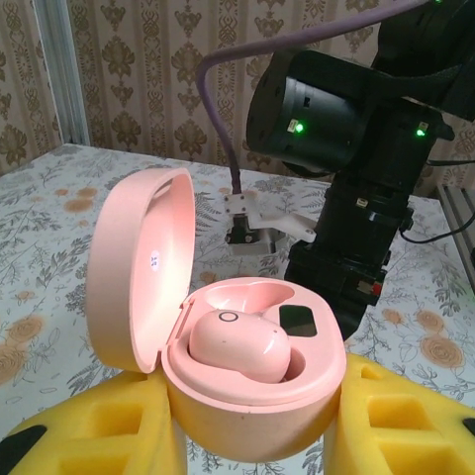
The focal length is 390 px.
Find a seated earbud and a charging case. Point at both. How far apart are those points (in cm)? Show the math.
Seated earbud: at (240, 341), depth ≈ 7.5 cm
Charging case: at (142, 314), depth ≈ 8.2 cm
Difference in the image plane ≈ 2.1 cm
Depth difference = 8.2 - 7.5 = 0.7 cm
Straight-line distance = √(difference in the image plane² + depth difference²) = √(2.1² + 0.7²) = 2.2 cm
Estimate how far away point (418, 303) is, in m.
0.42
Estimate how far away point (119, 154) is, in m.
0.73
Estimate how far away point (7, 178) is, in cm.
61.8
